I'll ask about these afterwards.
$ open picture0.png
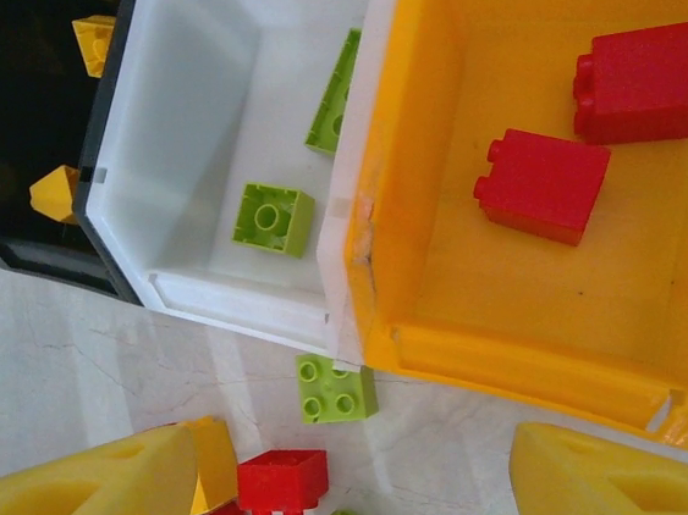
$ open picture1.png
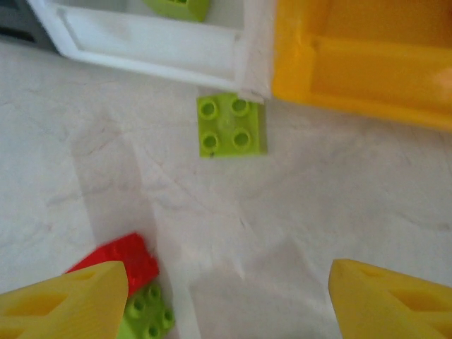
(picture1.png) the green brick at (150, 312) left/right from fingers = left 44 millimeters
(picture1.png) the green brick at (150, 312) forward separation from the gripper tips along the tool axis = 38 millimeters
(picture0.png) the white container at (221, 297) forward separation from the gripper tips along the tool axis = 120 millimeters
